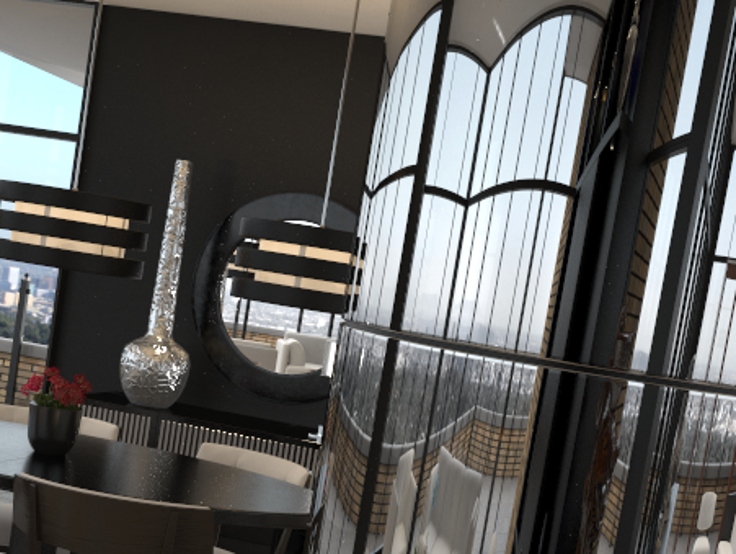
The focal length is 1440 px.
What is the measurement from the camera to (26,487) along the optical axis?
423cm

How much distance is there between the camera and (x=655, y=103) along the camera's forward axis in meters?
1.23

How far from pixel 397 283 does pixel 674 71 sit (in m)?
0.31

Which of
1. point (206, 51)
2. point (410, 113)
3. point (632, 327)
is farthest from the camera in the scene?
point (206, 51)

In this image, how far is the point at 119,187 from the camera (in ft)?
24.8

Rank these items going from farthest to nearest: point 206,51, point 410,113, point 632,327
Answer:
point 206,51, point 410,113, point 632,327

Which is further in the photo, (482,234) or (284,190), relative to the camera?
(284,190)

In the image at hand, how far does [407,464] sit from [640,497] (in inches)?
8.2

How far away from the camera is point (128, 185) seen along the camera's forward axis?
7559 mm

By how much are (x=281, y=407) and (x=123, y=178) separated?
1.46 m

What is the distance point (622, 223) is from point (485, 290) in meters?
0.13

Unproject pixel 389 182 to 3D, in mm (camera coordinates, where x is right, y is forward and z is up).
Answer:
(20, 1384, 88)

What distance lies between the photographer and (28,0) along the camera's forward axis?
25.3 ft

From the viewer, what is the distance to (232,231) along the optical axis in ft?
24.2

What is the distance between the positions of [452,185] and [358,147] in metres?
6.01

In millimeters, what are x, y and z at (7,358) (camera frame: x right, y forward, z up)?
(-1937, 7677, -437)

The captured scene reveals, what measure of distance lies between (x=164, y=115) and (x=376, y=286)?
6298 mm

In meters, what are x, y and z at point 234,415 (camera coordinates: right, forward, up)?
(-0.68, 7.23, -0.70)

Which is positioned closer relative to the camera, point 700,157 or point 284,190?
point 700,157

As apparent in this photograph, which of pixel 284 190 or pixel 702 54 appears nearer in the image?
pixel 702 54

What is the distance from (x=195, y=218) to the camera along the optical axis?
24.5 feet

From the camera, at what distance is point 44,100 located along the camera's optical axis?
25.2ft

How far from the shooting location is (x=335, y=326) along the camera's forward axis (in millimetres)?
7248
